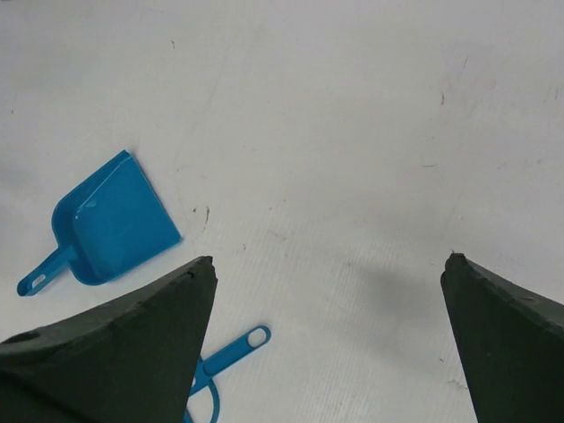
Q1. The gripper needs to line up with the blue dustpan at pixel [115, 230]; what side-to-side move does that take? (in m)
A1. 0.242 metres left.

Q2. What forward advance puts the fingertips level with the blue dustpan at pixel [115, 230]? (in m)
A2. ~0.181 metres.

